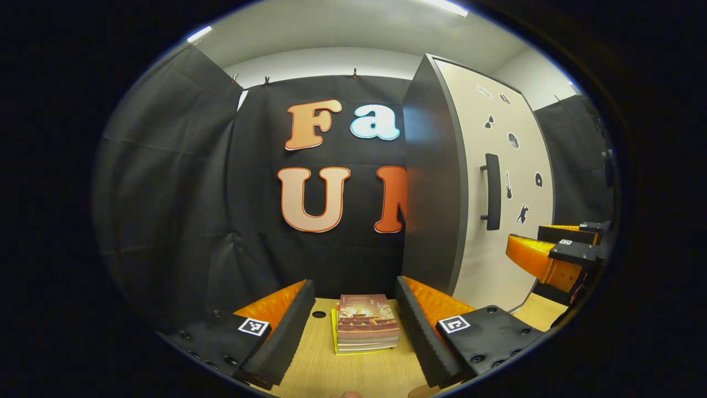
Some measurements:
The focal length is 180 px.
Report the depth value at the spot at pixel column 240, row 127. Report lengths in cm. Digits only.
71.7
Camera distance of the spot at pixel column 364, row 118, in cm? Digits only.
77.3
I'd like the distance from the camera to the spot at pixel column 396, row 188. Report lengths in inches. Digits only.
28.4
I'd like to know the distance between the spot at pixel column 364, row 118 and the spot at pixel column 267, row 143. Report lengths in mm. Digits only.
497
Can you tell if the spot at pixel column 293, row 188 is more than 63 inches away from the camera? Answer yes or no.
No.
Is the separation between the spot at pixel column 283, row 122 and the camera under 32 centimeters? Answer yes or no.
No.
